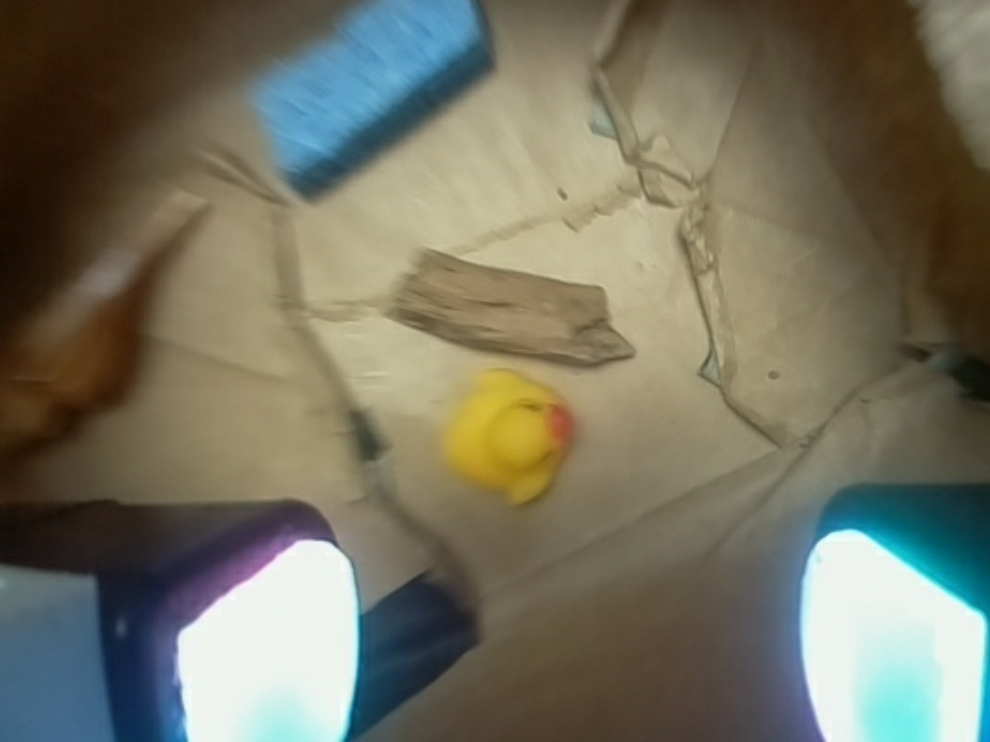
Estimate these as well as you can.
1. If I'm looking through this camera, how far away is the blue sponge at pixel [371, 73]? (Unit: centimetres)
About 15.9 centimetres
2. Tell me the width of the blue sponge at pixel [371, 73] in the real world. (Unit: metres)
About 0.032 metres
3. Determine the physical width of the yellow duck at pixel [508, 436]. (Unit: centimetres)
About 3.1 centimetres
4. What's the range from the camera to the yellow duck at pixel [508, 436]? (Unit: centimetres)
About 15.3 centimetres
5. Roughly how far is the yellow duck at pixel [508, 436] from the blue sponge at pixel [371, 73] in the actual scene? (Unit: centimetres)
About 10.1 centimetres
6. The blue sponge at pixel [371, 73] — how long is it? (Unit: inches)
About 2.6 inches
